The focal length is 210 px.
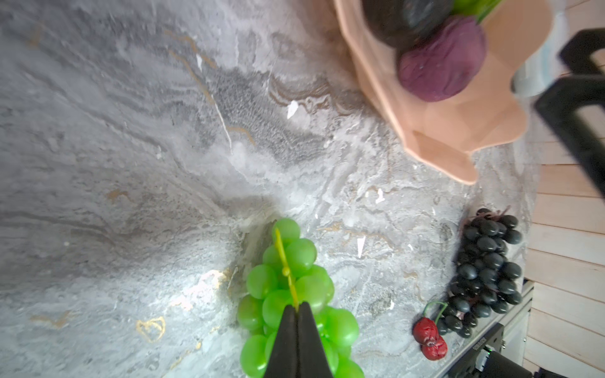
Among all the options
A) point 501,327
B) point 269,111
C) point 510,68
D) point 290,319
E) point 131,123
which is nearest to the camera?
point 290,319

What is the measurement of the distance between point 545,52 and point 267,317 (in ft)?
1.517

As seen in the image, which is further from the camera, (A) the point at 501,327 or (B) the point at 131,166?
(A) the point at 501,327

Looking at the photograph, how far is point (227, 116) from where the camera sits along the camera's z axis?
12.9 cm

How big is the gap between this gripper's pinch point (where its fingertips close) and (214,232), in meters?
0.070

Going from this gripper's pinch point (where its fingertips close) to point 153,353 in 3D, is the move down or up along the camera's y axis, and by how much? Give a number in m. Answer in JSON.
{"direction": "down", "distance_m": 0.037}

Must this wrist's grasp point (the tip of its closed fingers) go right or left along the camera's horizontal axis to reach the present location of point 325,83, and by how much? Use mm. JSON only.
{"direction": "right", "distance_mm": 21}

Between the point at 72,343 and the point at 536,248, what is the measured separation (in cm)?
83.0

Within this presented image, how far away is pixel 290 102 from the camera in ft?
0.486

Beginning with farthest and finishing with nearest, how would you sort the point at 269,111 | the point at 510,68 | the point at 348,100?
the point at 510,68
the point at 348,100
the point at 269,111

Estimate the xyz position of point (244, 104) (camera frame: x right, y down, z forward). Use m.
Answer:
(-0.033, -0.052, 0.133)

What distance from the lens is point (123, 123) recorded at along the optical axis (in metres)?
0.105

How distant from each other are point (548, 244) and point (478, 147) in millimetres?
577

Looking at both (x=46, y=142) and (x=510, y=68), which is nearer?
(x=46, y=142)

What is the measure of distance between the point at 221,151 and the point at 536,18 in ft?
0.934

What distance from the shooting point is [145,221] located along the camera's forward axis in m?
0.114

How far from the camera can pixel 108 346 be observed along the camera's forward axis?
0.368ft

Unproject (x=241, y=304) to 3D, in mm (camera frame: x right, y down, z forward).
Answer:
(-34, 63, 129)

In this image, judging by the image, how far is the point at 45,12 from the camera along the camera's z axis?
3.49 inches

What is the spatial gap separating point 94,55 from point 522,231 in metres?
0.671

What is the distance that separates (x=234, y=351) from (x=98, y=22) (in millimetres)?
190

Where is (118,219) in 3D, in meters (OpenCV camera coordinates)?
(-0.091, 0.012, 0.109)

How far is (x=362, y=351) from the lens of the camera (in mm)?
220

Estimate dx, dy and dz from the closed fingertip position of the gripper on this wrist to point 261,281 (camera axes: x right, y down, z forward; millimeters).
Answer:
(-21, -4, 25)

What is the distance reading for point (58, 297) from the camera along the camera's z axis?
0.329 ft

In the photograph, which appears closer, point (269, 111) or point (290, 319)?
point (290, 319)

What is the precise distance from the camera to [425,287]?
0.269m
